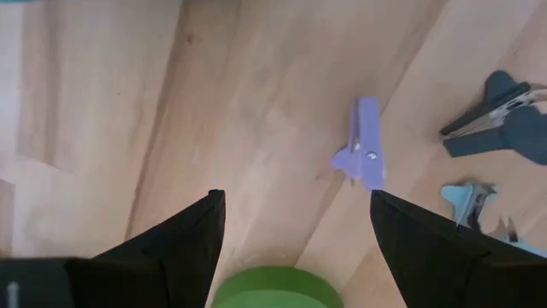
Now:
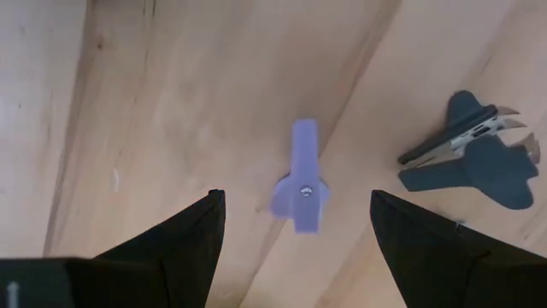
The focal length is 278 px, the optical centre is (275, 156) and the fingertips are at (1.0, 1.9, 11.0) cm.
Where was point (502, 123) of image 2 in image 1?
[533, 97]
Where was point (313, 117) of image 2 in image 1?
[371, 96]
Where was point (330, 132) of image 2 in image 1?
[382, 109]
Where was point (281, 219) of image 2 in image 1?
[336, 186]
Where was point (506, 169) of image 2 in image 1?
[542, 134]
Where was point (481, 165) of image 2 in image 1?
[519, 131]
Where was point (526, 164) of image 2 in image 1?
out of view
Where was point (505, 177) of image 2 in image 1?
[541, 140]
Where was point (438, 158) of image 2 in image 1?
[478, 128]
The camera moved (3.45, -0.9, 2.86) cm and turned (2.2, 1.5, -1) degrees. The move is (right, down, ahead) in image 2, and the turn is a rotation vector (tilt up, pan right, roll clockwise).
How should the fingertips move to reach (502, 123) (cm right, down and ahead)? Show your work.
In image 1: (533, 97)
Lens distortion: small
Corrected for the turn = (533, 97) rotated by (-2.2, -1.5, 1) degrees = (519, 114)
Shift in x = 519 − 502 = 17 px
Pixels from centre = 519 − 275 = 244 px
Depth = (focal length × move right − pixels from centre × move ahead) / shift = (278 × 3.45 − 244 × 2.86) / 17 = (959.1 − 697.84) / 17 = 261.26 / 17 = 15.4 cm
Right of the camera = (x − centre x) × depth / focal length = (502 − 275) × 15.4 / 278 = 12.6 cm
Down from the camera = (y − centre y) × depth / focal length = (123 − 156) × 15.4 / 278 = -1.8 cm
Offset = (right, down, depth) − fingertips = (12.6, -1.8, 15.4) − (1.0, 1.9, 11.0) = (11.6, -3.7, 4.4) cm
Between the fingers? no
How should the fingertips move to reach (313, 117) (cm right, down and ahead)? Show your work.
In image 1: (371, 96)
Lens distortion: small
Corrected for the turn = (371, 96) rotated by (-2.2, -1.5, 1) degrees = (363, 109)
Shift in x = 363 − 313 = 50 px
Pixels from centre = 363 − 275 = 88 px
Depth = (focal length × move right − pixels from centre × move ahead) / shift = (278 × 3.45 − 88 × 2.86) / 50 = (959.1 − 251.68) / 50 = 707.42 / 50 = 14.1 cm
Right of the camera = (x − centre x) × depth / focal length = (313 − 275) × 14.1 / 278 = 1.9 cm
Down from the camera = (y − centre y) × depth / focal length = (117 − 156) × 14.1 / 278 = -2.0 cm
Offset = (right, down, depth) − fingertips = (1.9, -2.0, 14.1) − (1.0, 1.9, 11.0) = (0.9, -3.9, 3.1) cm
Between the fingers? no
